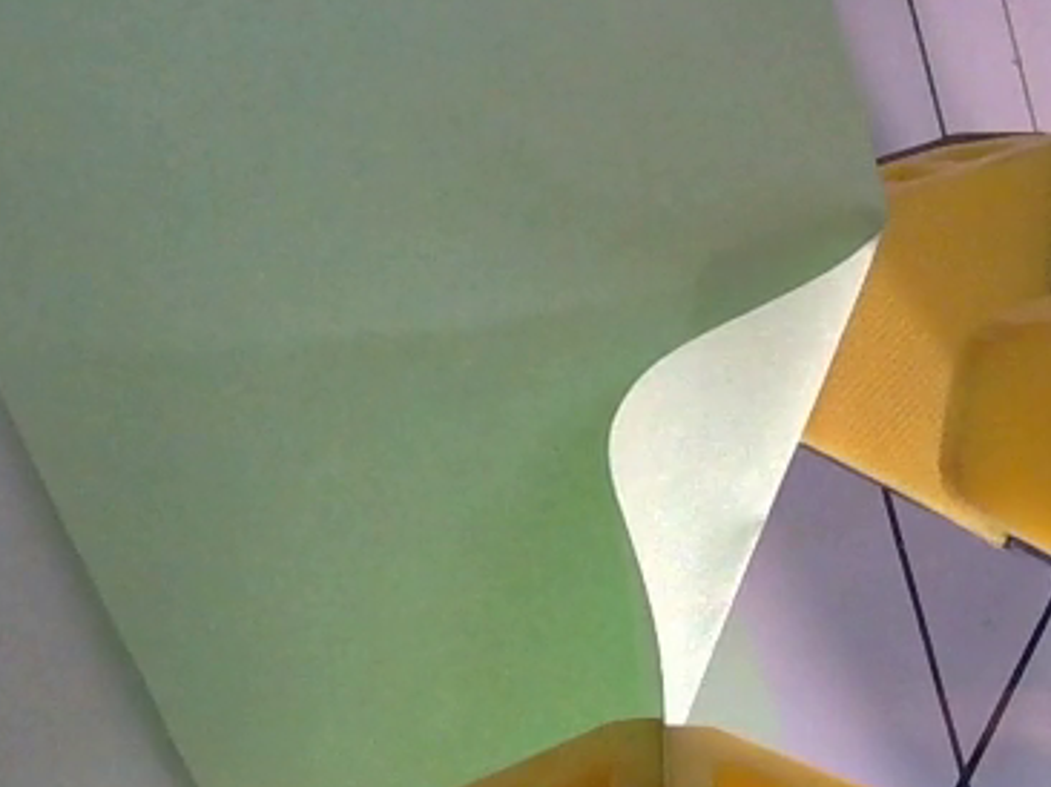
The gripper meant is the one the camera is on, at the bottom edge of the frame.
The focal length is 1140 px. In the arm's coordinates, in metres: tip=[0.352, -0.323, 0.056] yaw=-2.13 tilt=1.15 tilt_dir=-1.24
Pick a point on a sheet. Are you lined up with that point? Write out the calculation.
Sheet: pixel (302, 193)
Spot straight below the gripper: (295, 778)
Gap right in the picture ≈ -0.008 m
Gap up in the picture ≈ 0.064 m
Picture right, in the arm's axes = (cos(yaw), sin(yaw)) = (cos(-2.13), sin(-2.13)) = (-0.531, -0.848)
Picture up, in the arm's axes = (-sin(yaw), cos(yaw)) = (0.848, -0.531)
Move = gap right × picture right + gap up × picture up = -0.008 × (-0.531, -0.848) + 0.064 × (0.848, -0.531) = (0.059, -0.027) m
Goal = tip + move = (0.352, -0.323) + (0.059, -0.027) = (0.411, -0.350) m
Length of the move = √(0.059² + (-0.027)²) = 0.065 m
Lined up (within 0.02 m)? 0.065 ≥ 0.02, so no
